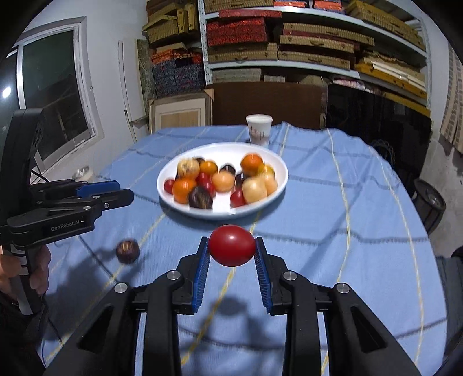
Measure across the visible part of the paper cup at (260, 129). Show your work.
True size ~ 6.1 cm
Edges: (248, 128), (270, 131)
Size in pixels = sqrt((270 - 248)**2 + (131 - 128)**2) = 22 px
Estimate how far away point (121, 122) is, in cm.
122.3
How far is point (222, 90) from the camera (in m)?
1.204
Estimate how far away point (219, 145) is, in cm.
43.6
